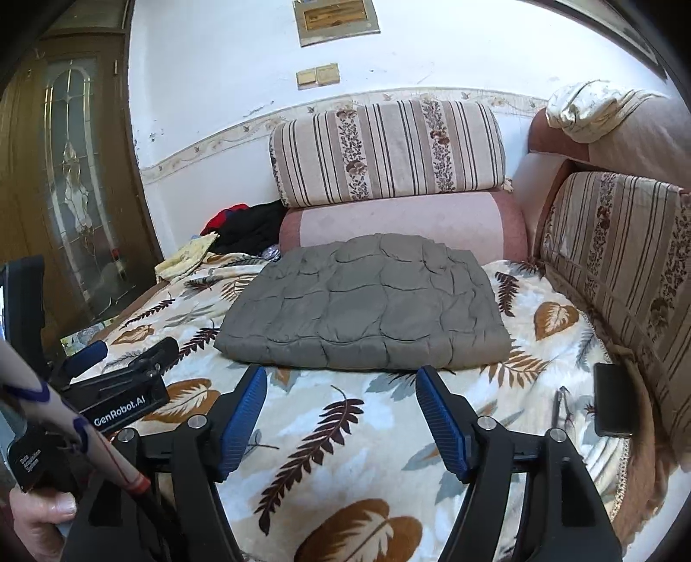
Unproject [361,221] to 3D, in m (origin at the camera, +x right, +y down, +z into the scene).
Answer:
(0.060, -0.231, 0.775)

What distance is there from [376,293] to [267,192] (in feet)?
2.81

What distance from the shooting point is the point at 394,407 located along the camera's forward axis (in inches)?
14.14

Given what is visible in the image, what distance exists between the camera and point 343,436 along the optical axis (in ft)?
1.07

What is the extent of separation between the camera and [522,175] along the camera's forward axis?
0.73 meters

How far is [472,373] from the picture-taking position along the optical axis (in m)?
0.38

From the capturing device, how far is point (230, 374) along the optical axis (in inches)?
18.14

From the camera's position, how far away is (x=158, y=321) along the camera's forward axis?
667 millimetres

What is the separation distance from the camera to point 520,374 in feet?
1.15

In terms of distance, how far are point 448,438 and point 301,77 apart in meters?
1.19

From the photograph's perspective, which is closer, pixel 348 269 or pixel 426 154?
pixel 348 269

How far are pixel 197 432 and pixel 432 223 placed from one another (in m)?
0.77

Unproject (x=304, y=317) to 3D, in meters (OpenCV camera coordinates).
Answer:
(-0.063, 0.032, 0.445)

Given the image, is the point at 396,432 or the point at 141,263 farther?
the point at 141,263

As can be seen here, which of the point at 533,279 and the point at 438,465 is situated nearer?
the point at 438,465

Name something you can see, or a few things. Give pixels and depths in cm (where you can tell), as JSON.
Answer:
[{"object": "dark phone", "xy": [613, 400]}, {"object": "pen", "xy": [556, 413], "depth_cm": 25.9}]

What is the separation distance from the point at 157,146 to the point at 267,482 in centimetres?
158.5

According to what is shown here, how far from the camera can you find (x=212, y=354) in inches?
20.26
